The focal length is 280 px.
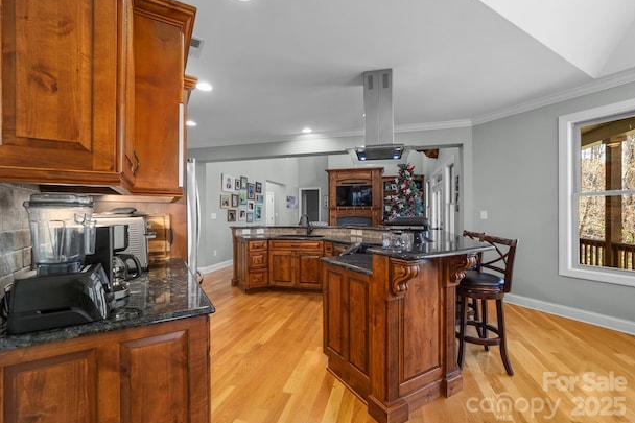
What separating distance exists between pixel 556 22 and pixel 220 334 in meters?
3.81

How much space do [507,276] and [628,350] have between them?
142 centimetres

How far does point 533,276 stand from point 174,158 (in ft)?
12.9

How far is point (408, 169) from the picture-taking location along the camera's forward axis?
6790 millimetres

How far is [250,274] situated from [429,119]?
10.9 feet

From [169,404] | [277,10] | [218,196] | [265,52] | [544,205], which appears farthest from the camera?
[218,196]

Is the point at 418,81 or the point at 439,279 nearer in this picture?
the point at 439,279

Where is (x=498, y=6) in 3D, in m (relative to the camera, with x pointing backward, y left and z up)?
(-1.80, -1.15, 1.30)

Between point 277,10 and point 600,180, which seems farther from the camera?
point 600,180

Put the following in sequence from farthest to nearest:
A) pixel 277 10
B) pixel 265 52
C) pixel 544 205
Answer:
pixel 544 205 → pixel 265 52 → pixel 277 10

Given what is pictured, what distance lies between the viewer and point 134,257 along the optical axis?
1.47 meters

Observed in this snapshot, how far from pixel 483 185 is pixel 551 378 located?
2438 millimetres

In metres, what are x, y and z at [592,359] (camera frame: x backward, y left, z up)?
(-2.24, -2.16, -1.16)

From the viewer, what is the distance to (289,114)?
371cm

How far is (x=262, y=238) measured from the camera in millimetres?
4213

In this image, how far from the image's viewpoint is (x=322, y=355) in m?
2.33

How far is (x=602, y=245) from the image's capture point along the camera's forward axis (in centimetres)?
296

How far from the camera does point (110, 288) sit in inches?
42.8

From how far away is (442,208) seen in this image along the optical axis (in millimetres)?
5794

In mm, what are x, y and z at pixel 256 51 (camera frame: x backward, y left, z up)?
(-2257, 486, 1272)

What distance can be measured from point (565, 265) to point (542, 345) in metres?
1.11

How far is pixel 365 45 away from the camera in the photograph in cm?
215

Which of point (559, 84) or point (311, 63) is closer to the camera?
point (311, 63)
